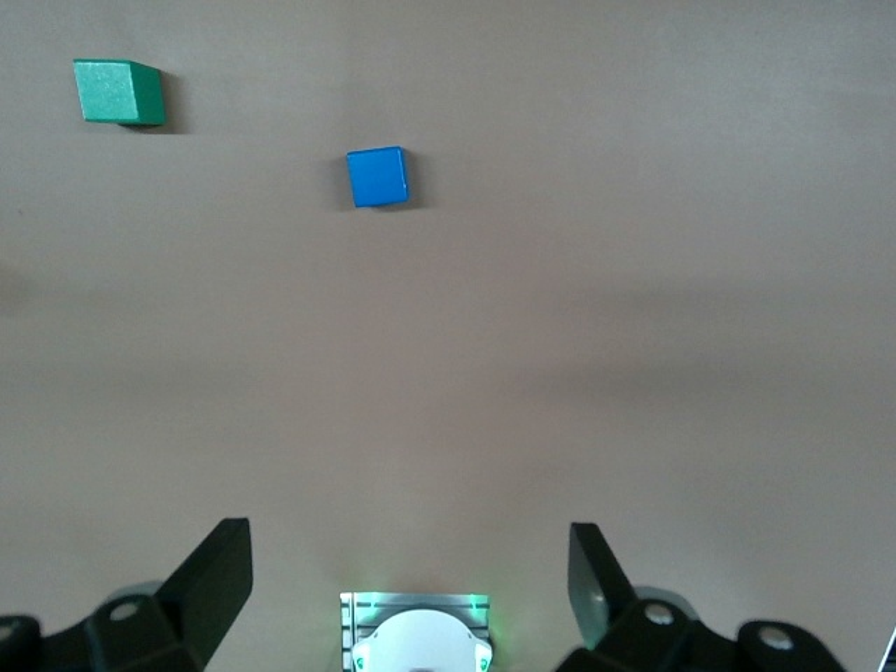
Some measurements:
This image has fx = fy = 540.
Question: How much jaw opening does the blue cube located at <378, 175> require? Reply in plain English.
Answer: The width of the blue cube located at <378, 175> is 5.2 centimetres.

